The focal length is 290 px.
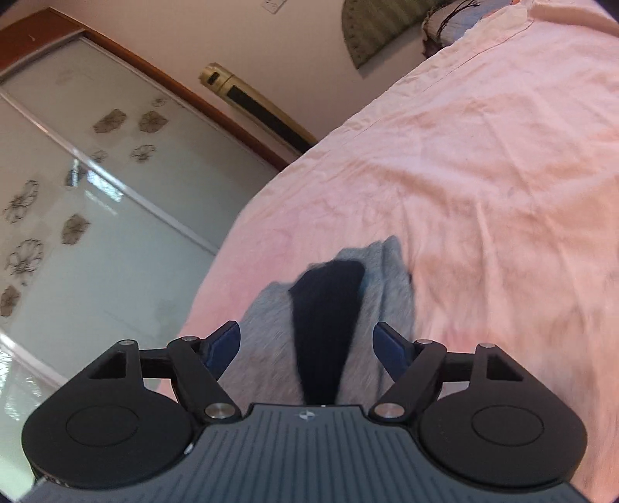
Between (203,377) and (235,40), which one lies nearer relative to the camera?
(203,377)

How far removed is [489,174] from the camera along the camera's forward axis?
0.19m

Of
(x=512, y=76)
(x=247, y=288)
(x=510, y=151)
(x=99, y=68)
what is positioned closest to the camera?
(x=510, y=151)

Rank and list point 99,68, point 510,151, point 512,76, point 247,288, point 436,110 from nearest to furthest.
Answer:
1. point 510,151
2. point 512,76
3. point 436,110
4. point 247,288
5. point 99,68

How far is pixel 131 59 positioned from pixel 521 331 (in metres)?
1.99

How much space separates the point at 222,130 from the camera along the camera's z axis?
1.51 meters

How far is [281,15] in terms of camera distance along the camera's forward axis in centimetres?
98.2

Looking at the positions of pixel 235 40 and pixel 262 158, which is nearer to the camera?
pixel 235 40

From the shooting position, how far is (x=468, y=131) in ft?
0.80

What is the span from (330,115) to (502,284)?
1440 millimetres

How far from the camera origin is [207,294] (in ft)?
2.29

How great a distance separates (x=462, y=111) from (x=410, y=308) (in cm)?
24.5

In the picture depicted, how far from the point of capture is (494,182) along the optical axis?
0.19m

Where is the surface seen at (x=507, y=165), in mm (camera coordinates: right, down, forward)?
(160, -76, 180)

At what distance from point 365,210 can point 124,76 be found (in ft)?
5.56

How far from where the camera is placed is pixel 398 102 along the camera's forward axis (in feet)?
1.47

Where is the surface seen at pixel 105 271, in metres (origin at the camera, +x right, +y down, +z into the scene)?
(-0.713, 0.040, 0.839)

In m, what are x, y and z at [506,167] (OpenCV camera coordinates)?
(0.158, -0.074, 0.181)

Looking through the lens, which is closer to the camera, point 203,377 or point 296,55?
point 203,377

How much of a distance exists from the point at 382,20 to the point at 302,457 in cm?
141.0

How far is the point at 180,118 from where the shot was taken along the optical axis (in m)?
1.34

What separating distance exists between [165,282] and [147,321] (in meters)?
0.17

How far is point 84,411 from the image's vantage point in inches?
1.75
